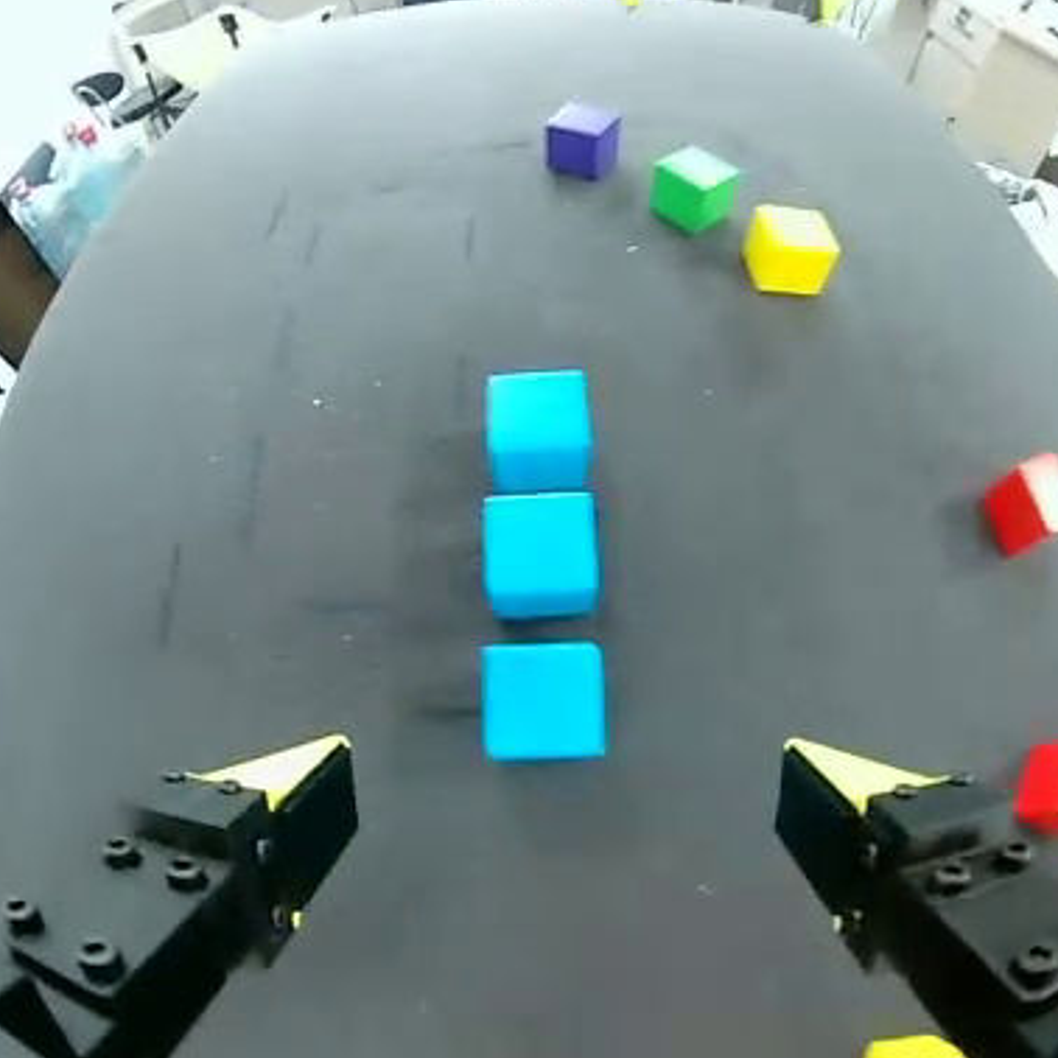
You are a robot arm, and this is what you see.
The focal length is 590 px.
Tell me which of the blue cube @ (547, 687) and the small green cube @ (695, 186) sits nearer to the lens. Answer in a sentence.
The blue cube is the nearer one.
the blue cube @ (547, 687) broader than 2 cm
yep
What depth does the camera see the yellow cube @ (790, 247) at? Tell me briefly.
22.0 cm or so.
